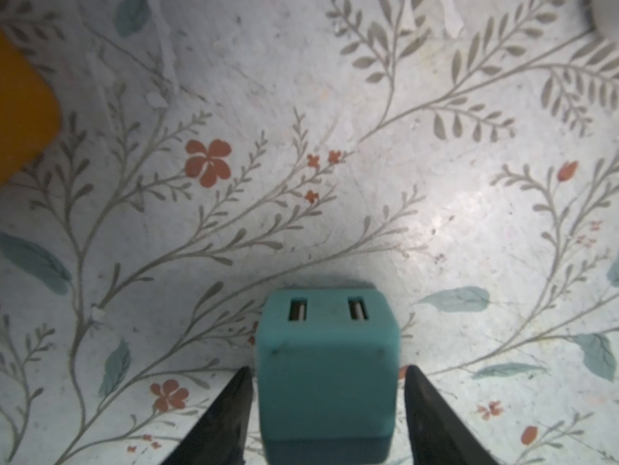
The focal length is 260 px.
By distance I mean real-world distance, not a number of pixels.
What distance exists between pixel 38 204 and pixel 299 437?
102 millimetres

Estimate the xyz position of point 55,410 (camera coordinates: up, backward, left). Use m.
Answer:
(-0.066, -0.111, 0.100)

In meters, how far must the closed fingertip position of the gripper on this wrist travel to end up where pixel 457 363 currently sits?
0.053

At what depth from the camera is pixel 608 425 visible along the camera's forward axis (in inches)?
4.24

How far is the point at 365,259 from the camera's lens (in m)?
0.088

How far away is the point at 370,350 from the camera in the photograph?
6.7cm

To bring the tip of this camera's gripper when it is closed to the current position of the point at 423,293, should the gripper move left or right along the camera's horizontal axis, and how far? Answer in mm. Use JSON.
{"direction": "right", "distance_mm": 35}

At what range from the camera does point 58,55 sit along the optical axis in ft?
0.241

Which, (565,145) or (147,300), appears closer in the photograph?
(565,145)

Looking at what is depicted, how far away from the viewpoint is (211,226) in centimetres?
8.6

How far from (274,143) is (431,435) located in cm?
8.8

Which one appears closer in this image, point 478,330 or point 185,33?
point 185,33

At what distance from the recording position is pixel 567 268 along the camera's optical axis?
0.282 ft

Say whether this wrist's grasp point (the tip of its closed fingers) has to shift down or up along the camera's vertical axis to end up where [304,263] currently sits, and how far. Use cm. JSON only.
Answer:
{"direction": "up", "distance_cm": 4.1}

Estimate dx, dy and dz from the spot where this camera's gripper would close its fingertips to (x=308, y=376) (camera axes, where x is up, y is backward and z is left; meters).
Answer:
(0.015, 0.024, 0.006)

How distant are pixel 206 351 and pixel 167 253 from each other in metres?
0.038

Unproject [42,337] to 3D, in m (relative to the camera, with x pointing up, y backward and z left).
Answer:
(-0.035, -0.101, 0.095)

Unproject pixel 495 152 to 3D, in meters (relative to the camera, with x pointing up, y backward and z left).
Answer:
(0.023, -0.076, -0.057)

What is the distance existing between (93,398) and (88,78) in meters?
0.108

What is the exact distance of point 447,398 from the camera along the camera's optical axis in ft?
0.344

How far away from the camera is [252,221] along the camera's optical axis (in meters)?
0.085

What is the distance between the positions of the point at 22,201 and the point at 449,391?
16.2 centimetres

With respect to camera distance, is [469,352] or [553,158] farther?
[469,352]

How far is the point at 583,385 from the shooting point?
10.1 cm

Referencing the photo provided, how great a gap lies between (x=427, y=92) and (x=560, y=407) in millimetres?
136
